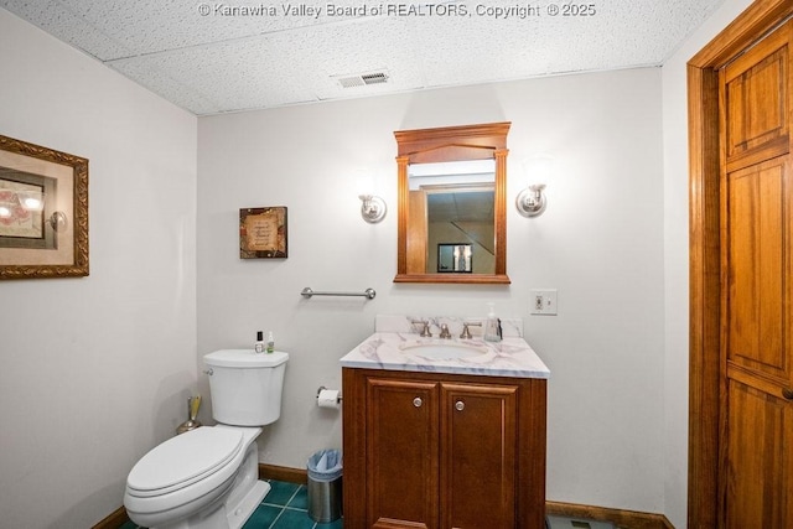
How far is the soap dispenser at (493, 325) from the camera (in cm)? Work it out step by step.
Opposite edges: (491, 303), (492, 342)
Physical size ≈ 19.6 cm
Size in pixels = √((492 - 491)² + (342 - 303)²) = 39 px
Focal length ≈ 320 px
Distance = focal length · physical size / size in pixels = 320 · 19.6 / 39 = 160.8 cm
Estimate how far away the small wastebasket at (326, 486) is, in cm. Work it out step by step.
Opposite edges: (324, 449), (324, 524)
Physical size ≈ 37.5 cm
Size in pixels = 524 - 449 = 75 px
Distance = focal length · physical size / size in pixels = 320 · 37.5 / 75 = 160.0 cm
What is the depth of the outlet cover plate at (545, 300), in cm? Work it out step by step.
Opposite edges: (530, 302), (557, 302)
Physical size ≈ 14.1 cm
Size in pixels = 557 - 530 = 27 px
Distance = focal length · physical size / size in pixels = 320 · 14.1 / 27 = 167.1 cm
